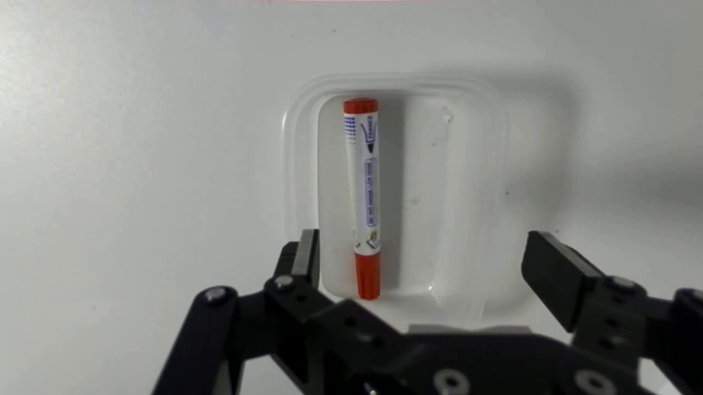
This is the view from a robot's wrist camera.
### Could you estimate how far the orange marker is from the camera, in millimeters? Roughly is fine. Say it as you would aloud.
two hundred forty-four millimetres

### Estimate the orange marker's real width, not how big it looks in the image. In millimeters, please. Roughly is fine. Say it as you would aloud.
eighteen millimetres

